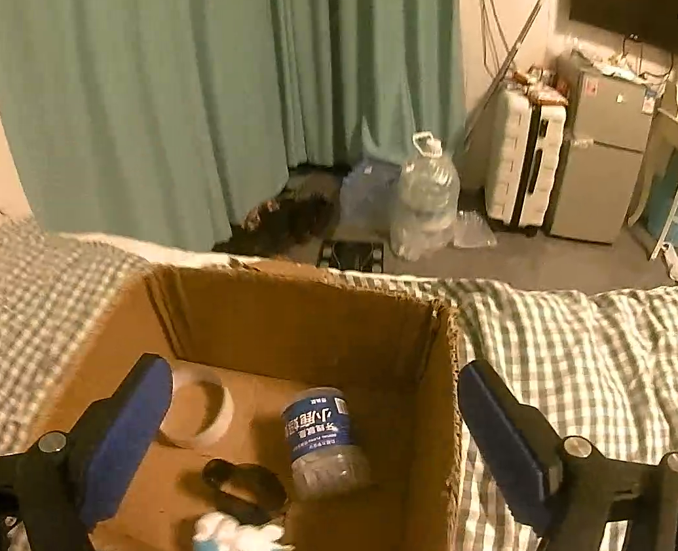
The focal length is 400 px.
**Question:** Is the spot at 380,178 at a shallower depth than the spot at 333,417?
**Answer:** no

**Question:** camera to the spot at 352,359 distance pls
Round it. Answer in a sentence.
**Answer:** The spot at 352,359 lies at roughly 0.4 m from the camera.

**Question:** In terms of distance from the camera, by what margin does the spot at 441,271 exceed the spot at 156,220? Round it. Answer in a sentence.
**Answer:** The additional distance from the camera to the spot at 441,271, beyond the spot at 156,220, is 0.4 m.

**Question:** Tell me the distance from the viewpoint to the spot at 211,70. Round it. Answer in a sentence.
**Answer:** The distance from the camera to the spot at 211,70 is 1.3 m.

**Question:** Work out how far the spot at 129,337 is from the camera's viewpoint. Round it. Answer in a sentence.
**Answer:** The distance between the lens and the spot at 129,337 is 0.3 m.

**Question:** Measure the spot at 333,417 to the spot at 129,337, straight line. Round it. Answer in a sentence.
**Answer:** Between the spot at 333,417 and the spot at 129,337, the distance is 0.2 m.

